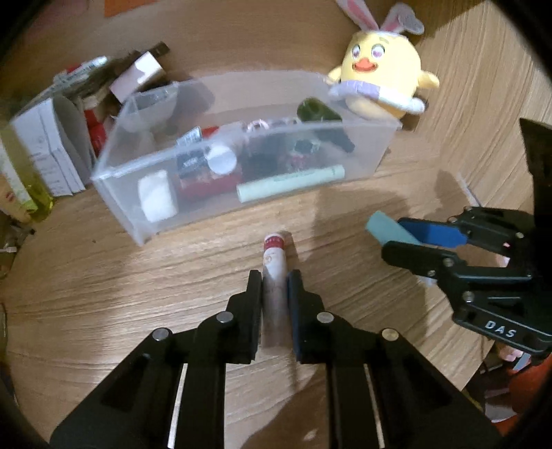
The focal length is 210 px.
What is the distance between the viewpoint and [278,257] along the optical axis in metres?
0.13

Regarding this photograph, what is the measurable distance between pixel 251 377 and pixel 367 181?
21.5cm

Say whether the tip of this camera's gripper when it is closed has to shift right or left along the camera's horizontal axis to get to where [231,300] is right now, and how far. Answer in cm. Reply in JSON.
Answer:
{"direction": "left", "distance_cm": 2.0}

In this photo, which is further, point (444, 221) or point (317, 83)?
point (317, 83)

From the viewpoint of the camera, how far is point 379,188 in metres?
0.21

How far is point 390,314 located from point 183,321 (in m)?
0.15

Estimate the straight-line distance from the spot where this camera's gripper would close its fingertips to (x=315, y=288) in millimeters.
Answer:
34

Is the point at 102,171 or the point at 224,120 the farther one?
the point at 224,120

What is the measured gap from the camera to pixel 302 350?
6.6 centimetres

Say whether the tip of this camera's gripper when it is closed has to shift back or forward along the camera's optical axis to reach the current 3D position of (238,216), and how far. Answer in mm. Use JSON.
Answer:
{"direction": "forward", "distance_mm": 47}

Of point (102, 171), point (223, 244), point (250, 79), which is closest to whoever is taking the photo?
point (102, 171)

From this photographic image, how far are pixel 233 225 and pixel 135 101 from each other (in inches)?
7.57

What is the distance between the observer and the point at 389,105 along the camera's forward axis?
0.24m

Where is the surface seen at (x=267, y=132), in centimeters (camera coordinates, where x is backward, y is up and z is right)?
(-12.6, 5.7, -0.5)

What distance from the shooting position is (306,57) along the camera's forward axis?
301 millimetres

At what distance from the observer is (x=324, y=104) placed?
0.793ft

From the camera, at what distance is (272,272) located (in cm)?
12.2

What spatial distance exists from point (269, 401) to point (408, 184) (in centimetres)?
26.4

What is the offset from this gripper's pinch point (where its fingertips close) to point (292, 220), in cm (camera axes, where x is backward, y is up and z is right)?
(-4.8, 3.7, 1.4)

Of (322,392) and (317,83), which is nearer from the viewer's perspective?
(322,392)

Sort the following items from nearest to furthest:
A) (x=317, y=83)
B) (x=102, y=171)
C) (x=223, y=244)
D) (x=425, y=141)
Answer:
(x=102, y=171), (x=223, y=244), (x=317, y=83), (x=425, y=141)

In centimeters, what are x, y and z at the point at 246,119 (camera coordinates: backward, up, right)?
(-26.7, 14.3, -4.0)

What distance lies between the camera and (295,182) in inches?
7.19

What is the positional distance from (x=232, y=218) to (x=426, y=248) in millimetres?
149

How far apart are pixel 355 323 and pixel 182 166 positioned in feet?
0.51

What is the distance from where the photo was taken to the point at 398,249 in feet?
0.39

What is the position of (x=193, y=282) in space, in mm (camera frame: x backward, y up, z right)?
(-139, -42, -59)
